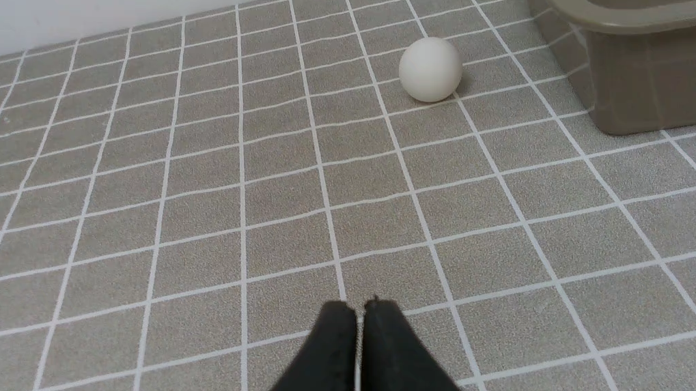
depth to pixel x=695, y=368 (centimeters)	24
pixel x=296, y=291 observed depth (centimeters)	30
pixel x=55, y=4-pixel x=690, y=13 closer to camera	pixel x=690, y=13
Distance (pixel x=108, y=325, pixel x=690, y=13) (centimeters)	30
